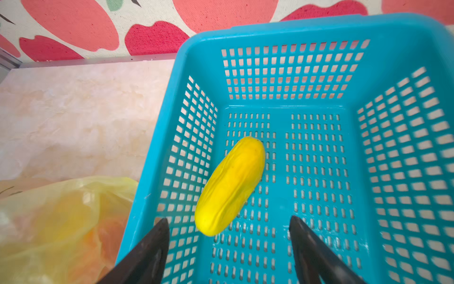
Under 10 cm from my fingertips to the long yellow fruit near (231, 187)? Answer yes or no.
Yes.
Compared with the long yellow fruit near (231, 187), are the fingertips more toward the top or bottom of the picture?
Bottom.
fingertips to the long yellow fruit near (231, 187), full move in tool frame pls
0.2 cm to the right; 3.4 cm down; 6.9 cm forward.
